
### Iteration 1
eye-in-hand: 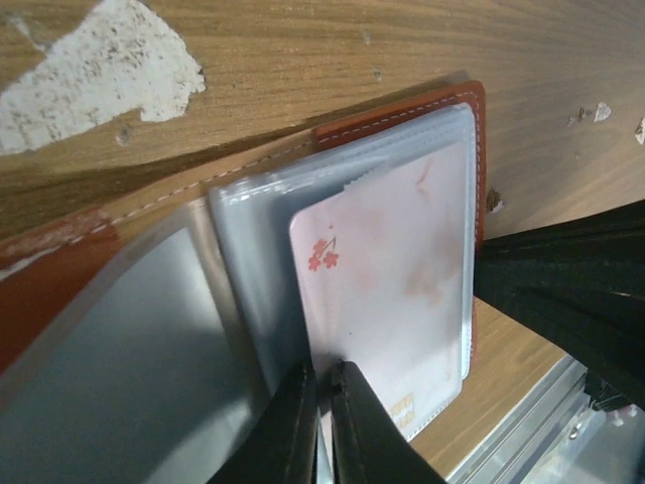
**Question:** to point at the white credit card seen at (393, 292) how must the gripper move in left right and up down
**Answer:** Right 0.017 m, up 0.019 m


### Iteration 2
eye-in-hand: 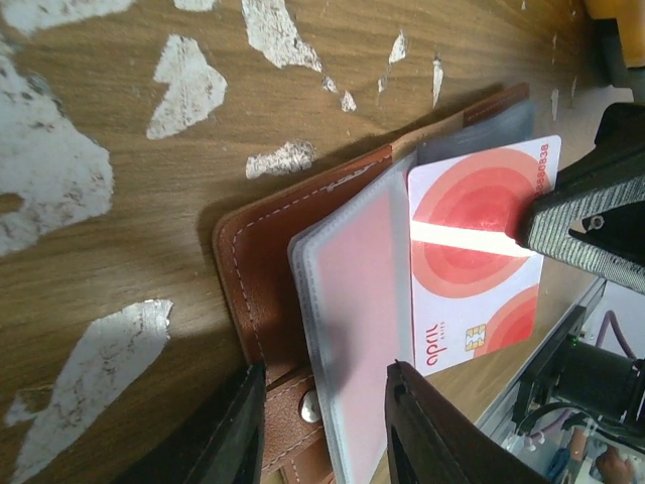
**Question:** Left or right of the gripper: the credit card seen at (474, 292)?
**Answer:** Right


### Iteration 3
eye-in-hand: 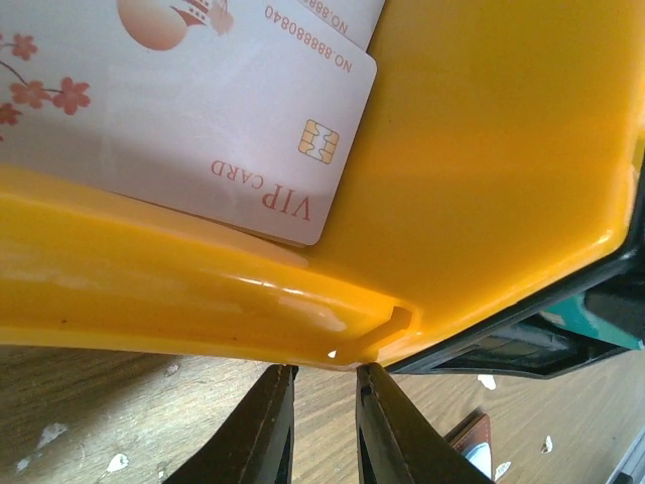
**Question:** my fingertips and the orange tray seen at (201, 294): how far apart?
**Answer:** Around 0.048 m


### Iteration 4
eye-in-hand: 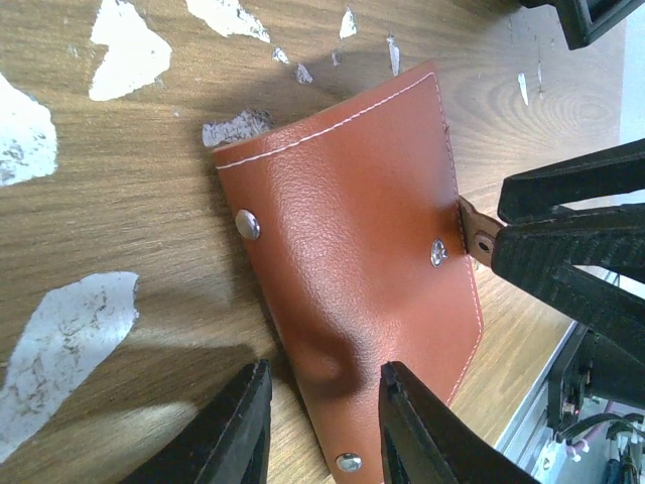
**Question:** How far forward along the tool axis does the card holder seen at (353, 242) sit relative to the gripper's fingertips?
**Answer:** Around 0.014 m

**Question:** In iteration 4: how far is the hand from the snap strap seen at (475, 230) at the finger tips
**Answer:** Around 0.069 m


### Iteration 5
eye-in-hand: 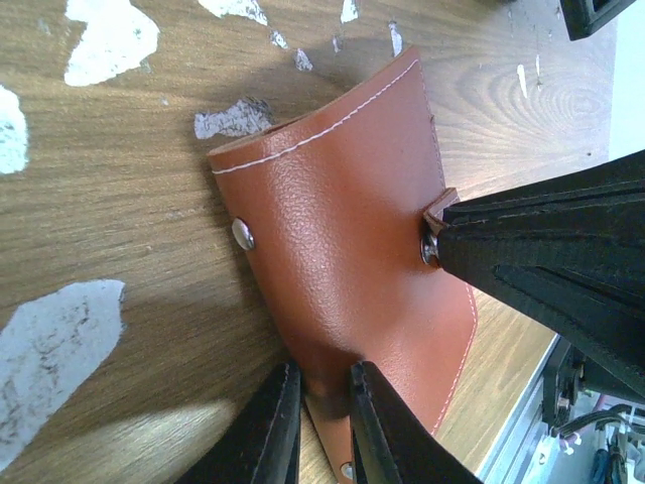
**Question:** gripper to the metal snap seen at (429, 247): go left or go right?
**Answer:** Right

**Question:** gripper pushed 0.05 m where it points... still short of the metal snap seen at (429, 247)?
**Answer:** Nope

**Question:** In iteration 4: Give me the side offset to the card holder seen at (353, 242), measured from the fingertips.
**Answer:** Right 0.007 m

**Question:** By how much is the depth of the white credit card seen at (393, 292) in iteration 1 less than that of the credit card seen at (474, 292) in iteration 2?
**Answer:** 0.048 m

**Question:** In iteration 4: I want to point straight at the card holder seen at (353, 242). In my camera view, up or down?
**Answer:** Up

